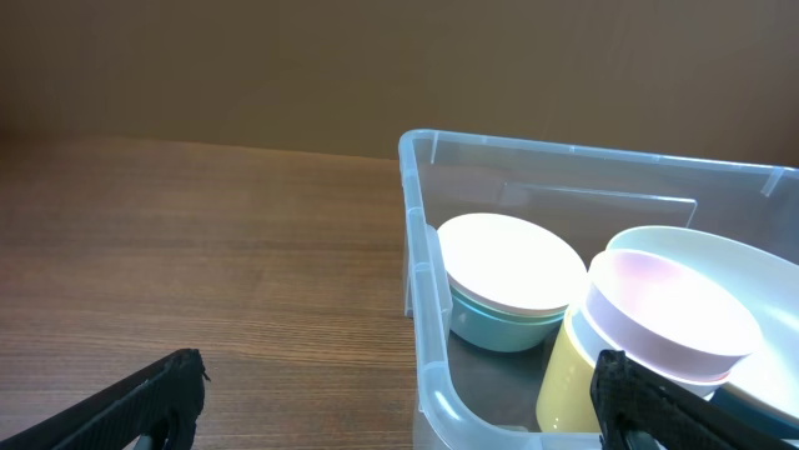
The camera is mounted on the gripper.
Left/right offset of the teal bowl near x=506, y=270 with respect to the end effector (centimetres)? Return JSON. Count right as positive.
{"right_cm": 7.8}
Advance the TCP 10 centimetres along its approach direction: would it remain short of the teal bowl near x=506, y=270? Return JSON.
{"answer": true}
